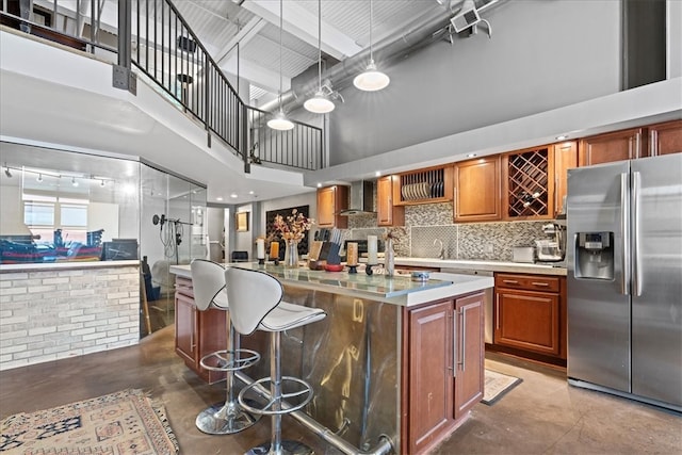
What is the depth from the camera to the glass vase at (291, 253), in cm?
309.0
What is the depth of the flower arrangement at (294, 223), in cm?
302.0
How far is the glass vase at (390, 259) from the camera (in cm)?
227.7
